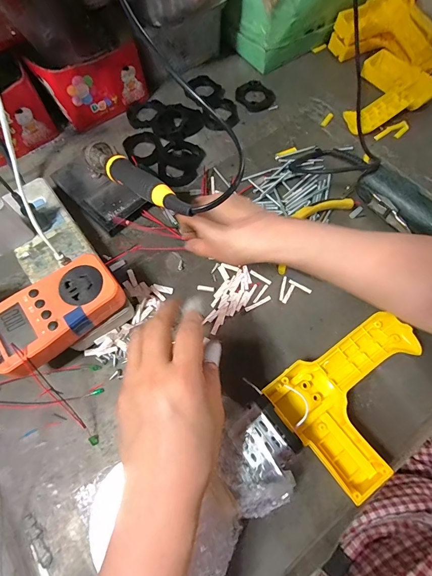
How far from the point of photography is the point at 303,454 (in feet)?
0.988

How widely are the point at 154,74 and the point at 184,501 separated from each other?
554 mm

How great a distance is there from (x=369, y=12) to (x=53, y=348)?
0.692m

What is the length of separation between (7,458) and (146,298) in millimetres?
203

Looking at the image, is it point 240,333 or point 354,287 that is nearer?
point 354,287

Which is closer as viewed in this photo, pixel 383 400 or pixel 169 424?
pixel 169 424

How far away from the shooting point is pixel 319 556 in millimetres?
280

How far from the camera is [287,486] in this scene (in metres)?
0.269

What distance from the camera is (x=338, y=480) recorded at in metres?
0.273

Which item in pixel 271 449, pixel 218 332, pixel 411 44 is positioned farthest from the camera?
pixel 411 44

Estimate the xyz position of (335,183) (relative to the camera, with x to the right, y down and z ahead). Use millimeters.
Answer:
(164, -143, 429)

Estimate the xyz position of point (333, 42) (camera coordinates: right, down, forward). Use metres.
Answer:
(0.197, -0.413, 0.526)

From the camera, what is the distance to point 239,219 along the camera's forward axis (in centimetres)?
27.3

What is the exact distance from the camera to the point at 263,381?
329mm

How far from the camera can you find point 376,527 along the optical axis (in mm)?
308

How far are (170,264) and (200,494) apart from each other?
0.831ft

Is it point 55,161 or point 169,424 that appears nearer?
point 169,424

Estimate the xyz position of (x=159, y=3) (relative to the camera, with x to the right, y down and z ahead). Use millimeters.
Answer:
(-74, -374, 413)

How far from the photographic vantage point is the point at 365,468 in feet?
0.929

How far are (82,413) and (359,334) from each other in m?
0.287

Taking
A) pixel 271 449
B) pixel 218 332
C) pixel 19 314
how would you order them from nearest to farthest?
pixel 271 449
pixel 19 314
pixel 218 332

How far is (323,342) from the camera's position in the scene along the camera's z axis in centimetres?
34.1

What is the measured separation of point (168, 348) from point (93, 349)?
0.160m
